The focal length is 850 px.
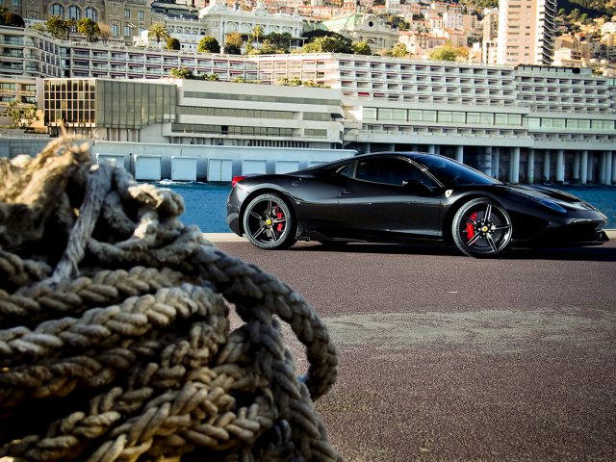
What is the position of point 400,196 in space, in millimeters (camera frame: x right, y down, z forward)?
(1041, -383, 9569)

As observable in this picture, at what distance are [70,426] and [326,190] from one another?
27.3 feet

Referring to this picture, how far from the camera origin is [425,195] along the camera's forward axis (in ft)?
31.2

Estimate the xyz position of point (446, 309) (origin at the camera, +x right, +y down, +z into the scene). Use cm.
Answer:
(100, 57, 616)

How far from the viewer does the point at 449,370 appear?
431 centimetres

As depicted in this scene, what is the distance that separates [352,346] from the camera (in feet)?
16.0

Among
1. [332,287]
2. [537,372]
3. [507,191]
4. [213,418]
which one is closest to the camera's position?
[213,418]

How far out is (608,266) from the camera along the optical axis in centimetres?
903

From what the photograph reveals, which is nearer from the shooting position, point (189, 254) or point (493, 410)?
point (189, 254)

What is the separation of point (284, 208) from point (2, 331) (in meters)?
8.49

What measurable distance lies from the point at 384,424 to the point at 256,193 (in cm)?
693

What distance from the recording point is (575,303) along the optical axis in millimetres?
6583

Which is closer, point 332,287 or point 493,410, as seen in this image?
point 493,410

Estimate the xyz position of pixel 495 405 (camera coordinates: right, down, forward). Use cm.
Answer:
(81, 76, 369)

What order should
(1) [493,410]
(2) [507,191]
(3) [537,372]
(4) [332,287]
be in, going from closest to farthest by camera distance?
(1) [493,410]
(3) [537,372]
(4) [332,287]
(2) [507,191]

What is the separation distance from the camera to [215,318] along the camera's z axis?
1.72 m

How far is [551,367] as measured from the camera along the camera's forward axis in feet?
14.6

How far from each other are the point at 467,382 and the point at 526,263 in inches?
211

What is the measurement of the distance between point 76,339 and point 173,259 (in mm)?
290

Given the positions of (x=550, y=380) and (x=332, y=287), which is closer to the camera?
(x=550, y=380)

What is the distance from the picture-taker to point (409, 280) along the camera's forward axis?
7664 mm

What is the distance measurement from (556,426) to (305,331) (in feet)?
6.22

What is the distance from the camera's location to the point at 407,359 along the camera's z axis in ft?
14.9
